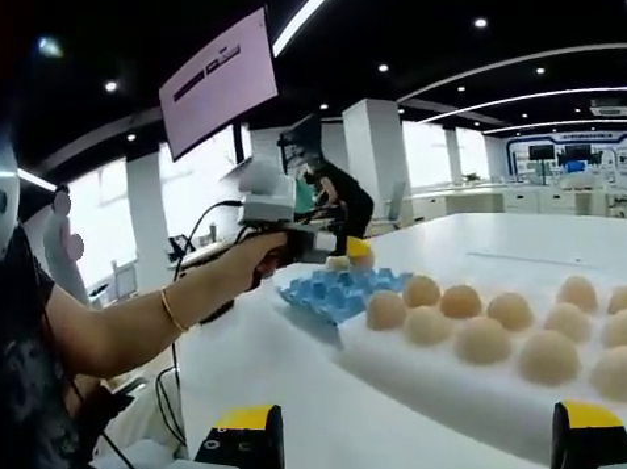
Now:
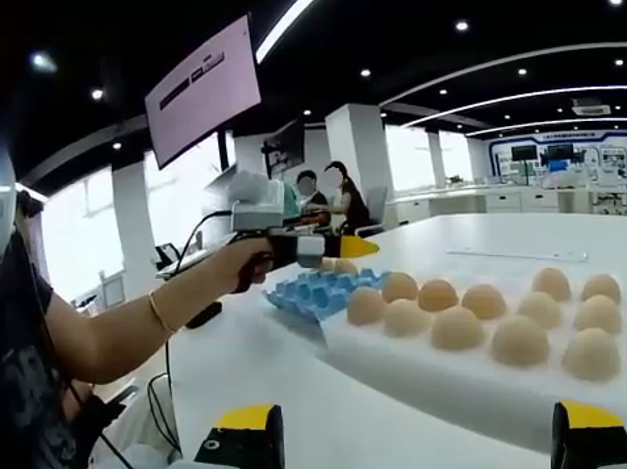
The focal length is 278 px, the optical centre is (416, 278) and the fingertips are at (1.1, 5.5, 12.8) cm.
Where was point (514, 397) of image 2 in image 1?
[541, 415]
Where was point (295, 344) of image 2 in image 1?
[308, 346]
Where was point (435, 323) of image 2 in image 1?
[459, 332]
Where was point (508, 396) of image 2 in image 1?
[535, 414]
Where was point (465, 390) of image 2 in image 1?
[490, 406]
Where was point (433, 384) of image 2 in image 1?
[455, 397]
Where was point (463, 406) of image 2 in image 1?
[486, 422]
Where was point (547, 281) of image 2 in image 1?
[575, 291]
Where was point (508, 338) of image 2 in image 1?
[537, 352]
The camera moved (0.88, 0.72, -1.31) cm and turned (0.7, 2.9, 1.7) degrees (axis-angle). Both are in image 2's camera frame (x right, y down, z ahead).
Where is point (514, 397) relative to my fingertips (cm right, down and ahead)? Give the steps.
Match in image 1: (541, 415)
Lens distortion: too large to triangulate
Depth by eye ~ 15.5 cm
Right of the camera ~ 6.1 cm
Down from the camera ~ 7.4 cm
Offset = (right, down, depth) - fingertips = (6.1, 7.4, 15.5) - (1.1, 5.5, 12.8) = (5.0, 1.9, 2.7) cm
Between the fingers? no
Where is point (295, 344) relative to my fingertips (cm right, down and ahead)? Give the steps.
Match in image 1: (308, 346)
Lens distortion: too large to triangulate
Depth by eye ~ 31.2 cm
Right of the camera ~ -15.0 cm
Down from the camera ~ 8.2 cm
Offset = (right, down, depth) - fingertips = (-15.0, 8.2, 31.2) - (1.1, 5.5, 12.8) = (-16.1, 2.7, 18.4) cm
Between the fingers? no
